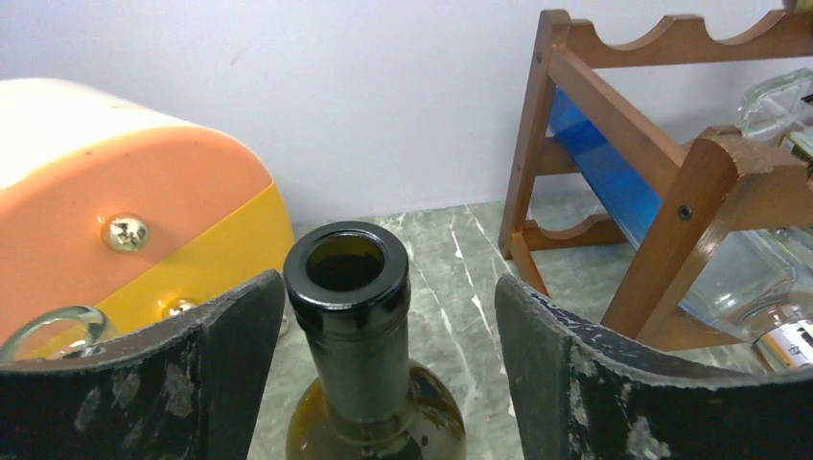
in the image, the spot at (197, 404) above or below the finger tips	below
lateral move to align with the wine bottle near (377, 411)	left 2 millimetres
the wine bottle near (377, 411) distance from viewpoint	125 millimetres
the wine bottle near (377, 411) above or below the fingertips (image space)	below
